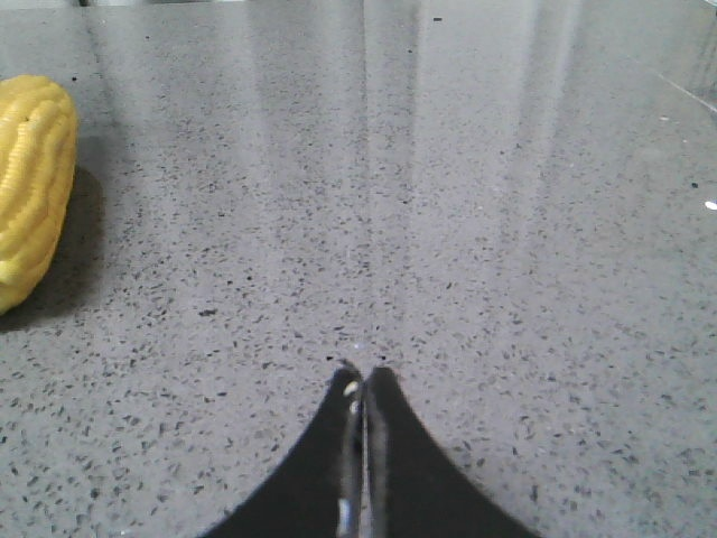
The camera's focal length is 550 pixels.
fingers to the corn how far 20.4 centimetres.
